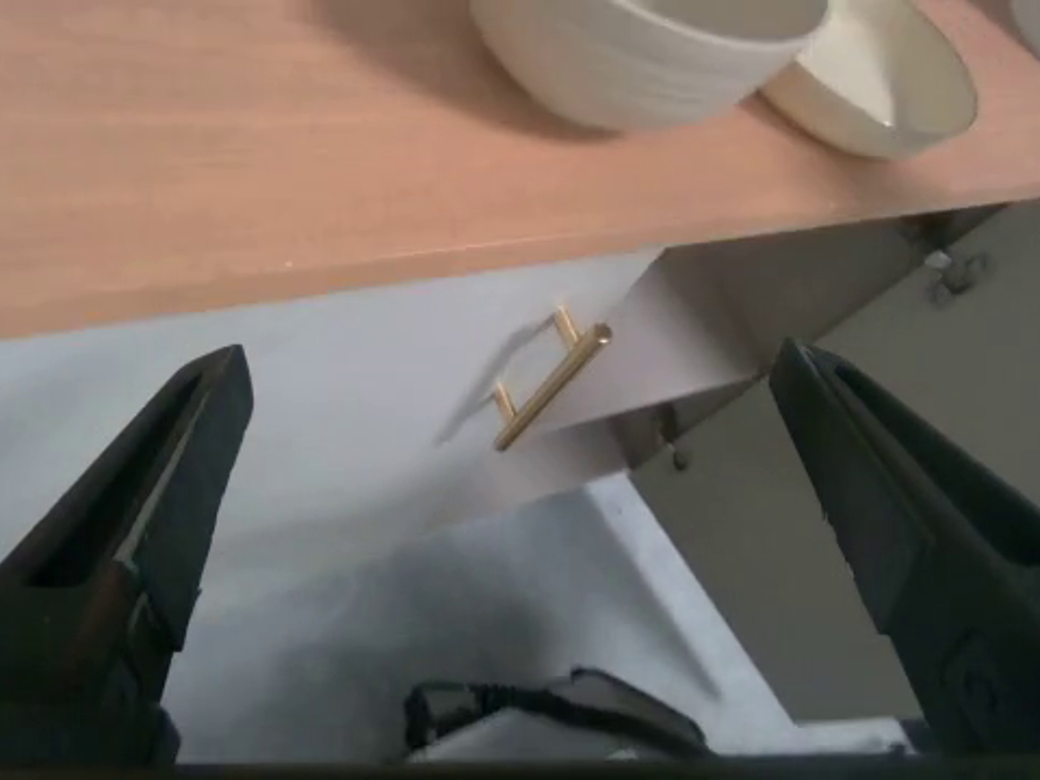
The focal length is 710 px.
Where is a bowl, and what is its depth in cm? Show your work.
Location: (631, 63)
Edge pixels: (503, 65), (785, 65)
Apparent size = 785 - 503 = 282 px
True size ~ 10.4 cm
Depth = focal length * true size / apparent size = 710 * 10.4 / 282 = 26.2 cm
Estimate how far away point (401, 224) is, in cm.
24.1
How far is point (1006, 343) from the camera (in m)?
0.572
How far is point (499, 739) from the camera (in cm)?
70.9
